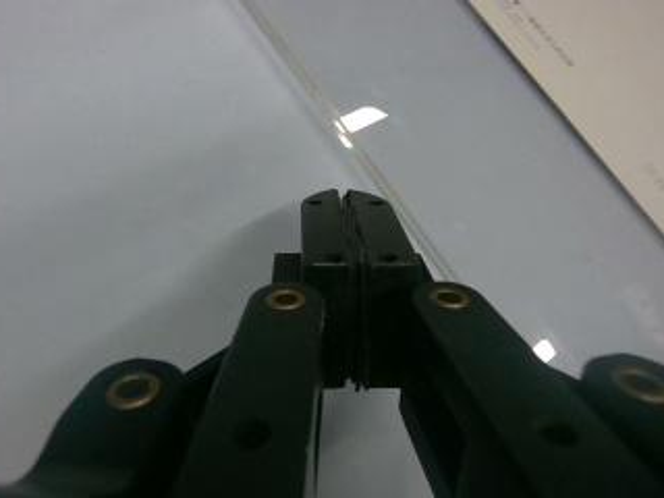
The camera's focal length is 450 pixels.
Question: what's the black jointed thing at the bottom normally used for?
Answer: gripping and picking things up

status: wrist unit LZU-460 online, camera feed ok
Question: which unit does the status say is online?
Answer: the unit that's online is LZU-460.

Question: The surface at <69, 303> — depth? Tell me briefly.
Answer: 9.0 centimeters.

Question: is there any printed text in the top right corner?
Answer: yes, there's some small printed text up there.

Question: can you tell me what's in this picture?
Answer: a black gripper with its fingers together over a pale surface, with the edge of something clear and shiny running past it and a cream sheet or board with small print at the top right.

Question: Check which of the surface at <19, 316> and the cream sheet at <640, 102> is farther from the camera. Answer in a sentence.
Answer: The cream sheet at <640, 102> is more distant.

